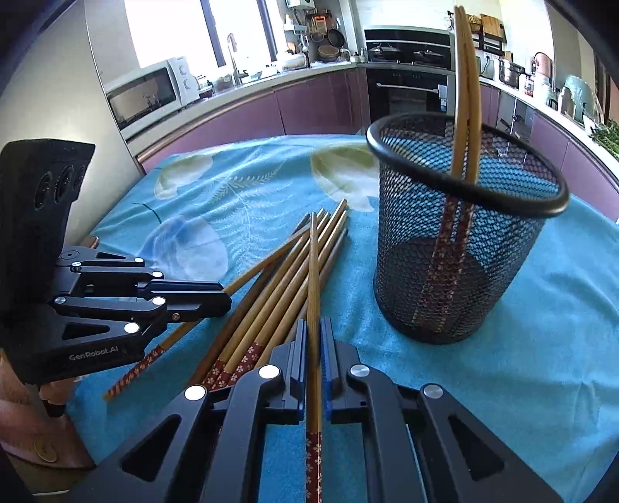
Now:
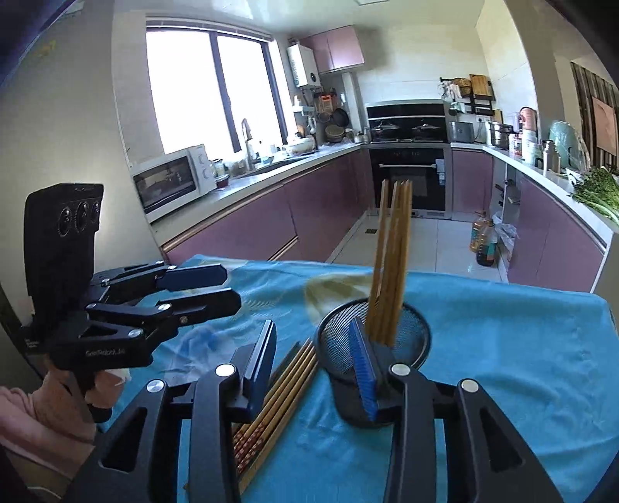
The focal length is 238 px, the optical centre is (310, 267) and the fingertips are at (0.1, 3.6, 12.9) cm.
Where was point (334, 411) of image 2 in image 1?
[379, 317]
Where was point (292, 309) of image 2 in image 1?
[294, 180]
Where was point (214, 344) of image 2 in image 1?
[184, 234]
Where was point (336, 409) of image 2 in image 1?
[383, 314]
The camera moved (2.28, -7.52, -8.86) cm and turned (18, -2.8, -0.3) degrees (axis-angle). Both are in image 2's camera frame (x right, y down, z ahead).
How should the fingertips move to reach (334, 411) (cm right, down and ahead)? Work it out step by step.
Match in image 1: (379, 317)
Lens distortion: noticeable, but triangulation still works here
With the camera's turn undone = (379, 317) rotated by (-18, 2.8, 0.3) degrees = (401, 406)
Disparity in x = 401 - 334 = 67 px
Pixels from centre = 401 - 310 = 91 px
Depth = (focal length * move right - pixels from centre * move ahead) / disparity = (238 * 2.28 - 91 * (-8.86)) / 67 = (542.64 - (-806.26)) / 67 = 1348.9 / 67 = 20.1 cm
Right of the camera ~ 2.3 cm
Down from the camera ~ 14.1 cm
From the fingertips = (right, down, depth) - fingertips = (2.3, 14.1, 20.1) - (0.1, 3.6, 12.9) = (2.2, 10.5, 7.2) cm
Between the fingers? no
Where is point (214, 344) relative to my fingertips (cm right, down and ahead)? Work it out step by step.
Match in image 1: (184, 234)
Lens distortion: too large to triangulate
Depth ~ 31.1 cm
Right of the camera ~ -13.9 cm
Down from the camera ~ 11.1 cm
From the fingertips = (right, down, depth) - fingertips = (-13.9, 11.1, 31.1) - (0.1, 3.6, 12.9) = (-14.0, 7.5, 18.2) cm
Between the fingers? no
